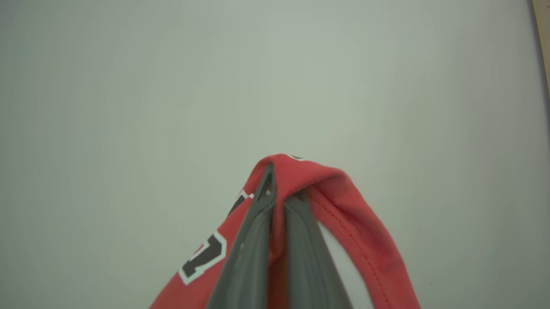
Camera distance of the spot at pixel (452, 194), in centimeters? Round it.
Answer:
Roughly 57 centimeters.
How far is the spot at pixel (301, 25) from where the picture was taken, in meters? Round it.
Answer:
Roughly 0.52 meters.
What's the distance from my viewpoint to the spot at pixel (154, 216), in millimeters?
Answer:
Roughly 398 millimeters.
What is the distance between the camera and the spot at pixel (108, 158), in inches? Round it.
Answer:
Roughly 16 inches.
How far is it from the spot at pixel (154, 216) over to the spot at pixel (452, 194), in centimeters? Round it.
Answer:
Roughly 76 centimeters.
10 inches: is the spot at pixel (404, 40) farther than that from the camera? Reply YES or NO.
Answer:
YES.
